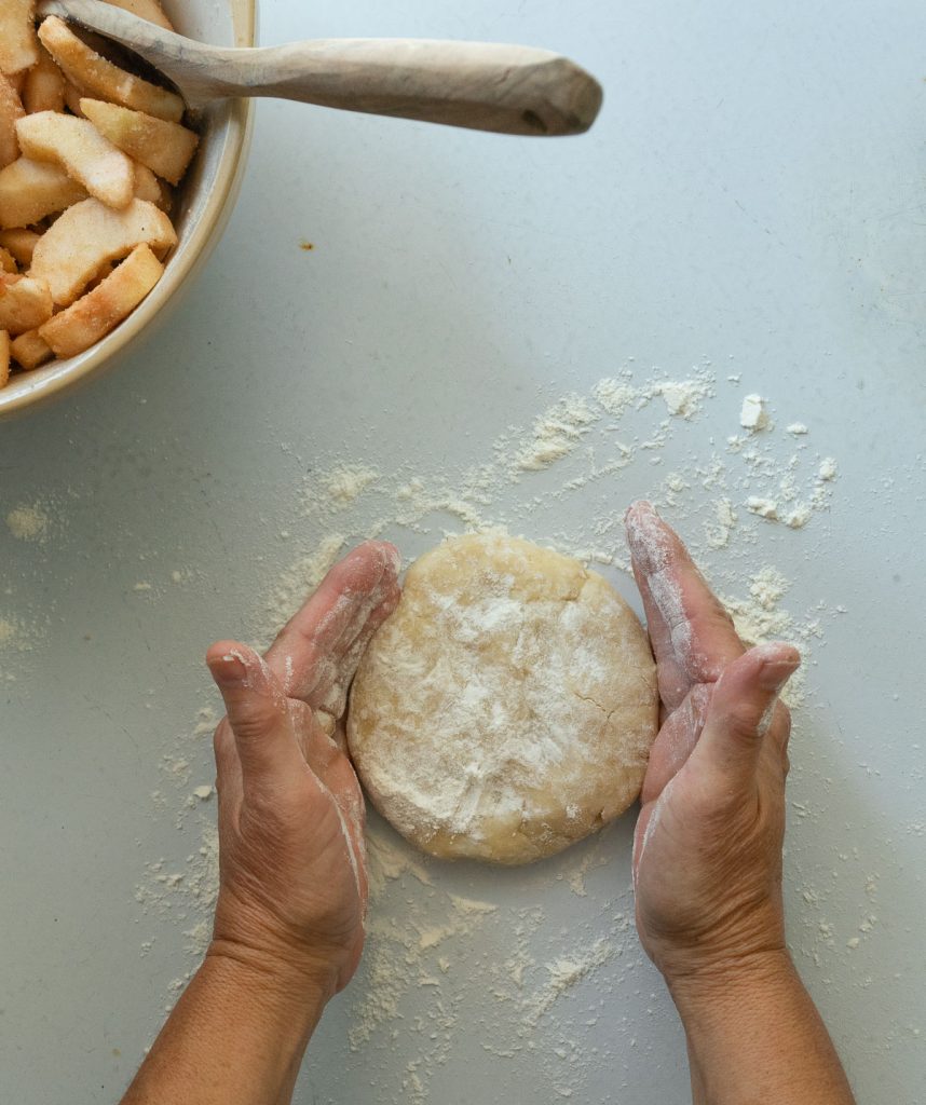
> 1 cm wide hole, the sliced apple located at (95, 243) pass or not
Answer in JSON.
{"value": false}
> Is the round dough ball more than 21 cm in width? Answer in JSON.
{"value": false}
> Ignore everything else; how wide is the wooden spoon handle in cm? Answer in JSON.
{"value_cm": 3}
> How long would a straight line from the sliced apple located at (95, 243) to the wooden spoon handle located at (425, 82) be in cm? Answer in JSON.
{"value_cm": 16}
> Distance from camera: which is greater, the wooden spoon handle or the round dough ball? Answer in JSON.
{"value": "round dough ball"}
